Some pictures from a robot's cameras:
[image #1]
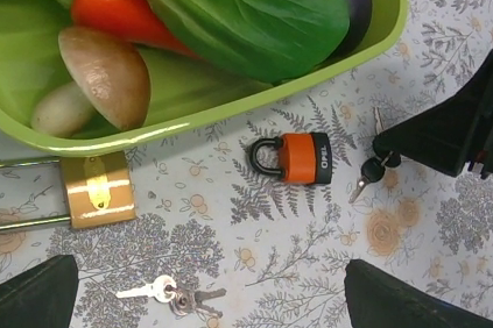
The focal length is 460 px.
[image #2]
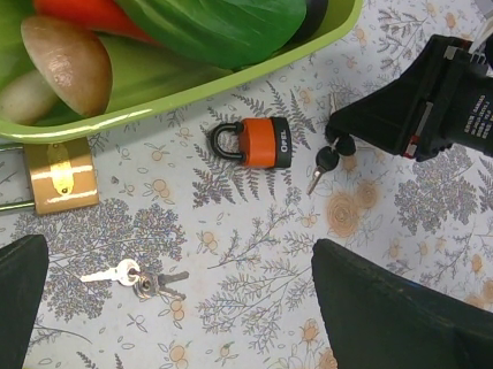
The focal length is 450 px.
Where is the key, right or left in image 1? Left
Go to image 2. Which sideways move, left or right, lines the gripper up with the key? Left
